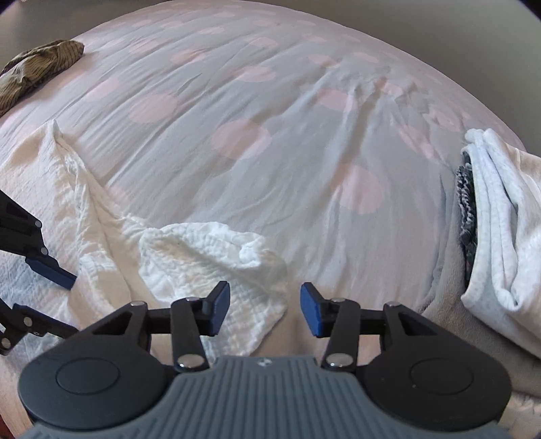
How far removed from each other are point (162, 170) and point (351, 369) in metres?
0.264

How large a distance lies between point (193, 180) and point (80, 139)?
0.655 ft

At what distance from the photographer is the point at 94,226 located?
0.201 meters

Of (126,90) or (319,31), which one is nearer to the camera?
(126,90)

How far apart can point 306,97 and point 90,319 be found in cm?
39.9

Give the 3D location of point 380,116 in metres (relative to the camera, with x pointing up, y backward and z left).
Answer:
(0.184, -0.361, -0.189)

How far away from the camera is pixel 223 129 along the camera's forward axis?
0.982 ft

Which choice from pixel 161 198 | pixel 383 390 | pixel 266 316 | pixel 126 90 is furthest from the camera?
pixel 126 90

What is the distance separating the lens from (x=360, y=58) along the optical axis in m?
0.510

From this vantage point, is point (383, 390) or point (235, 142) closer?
point (383, 390)

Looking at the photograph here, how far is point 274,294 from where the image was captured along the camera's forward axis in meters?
0.171

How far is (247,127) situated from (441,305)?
0.962 feet

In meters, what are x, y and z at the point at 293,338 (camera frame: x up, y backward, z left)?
(-0.090, -0.192, -0.022)

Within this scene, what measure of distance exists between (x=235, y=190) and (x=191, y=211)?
49 mm

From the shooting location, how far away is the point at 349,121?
0.338 meters

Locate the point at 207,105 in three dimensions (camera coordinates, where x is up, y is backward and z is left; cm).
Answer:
(17.2, -32.2, 8.3)

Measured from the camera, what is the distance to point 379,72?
0.476 m

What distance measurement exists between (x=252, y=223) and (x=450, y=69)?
5.334ft

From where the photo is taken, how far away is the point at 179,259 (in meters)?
0.175

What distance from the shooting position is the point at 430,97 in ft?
1.530

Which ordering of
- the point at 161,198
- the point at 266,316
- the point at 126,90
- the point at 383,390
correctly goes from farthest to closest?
1. the point at 126,90
2. the point at 161,198
3. the point at 266,316
4. the point at 383,390

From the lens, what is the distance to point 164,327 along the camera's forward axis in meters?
0.087

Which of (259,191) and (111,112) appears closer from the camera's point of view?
(259,191)
